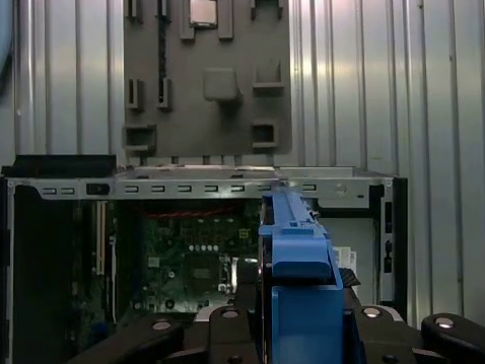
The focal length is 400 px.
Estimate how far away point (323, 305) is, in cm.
12.1
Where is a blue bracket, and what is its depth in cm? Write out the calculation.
Location: (306, 292)
Endpoints: (275, 283), (339, 276)
Size in pixels = sqrt((339 - 275)^2 + (283 - 276)^2) = 64 px
True size ≈ 2.0 cm
Distance = focal length * true size / size in pixels = 400 * 2.0 / 64 = 12.5 cm
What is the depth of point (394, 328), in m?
0.109
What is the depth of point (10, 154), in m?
0.506
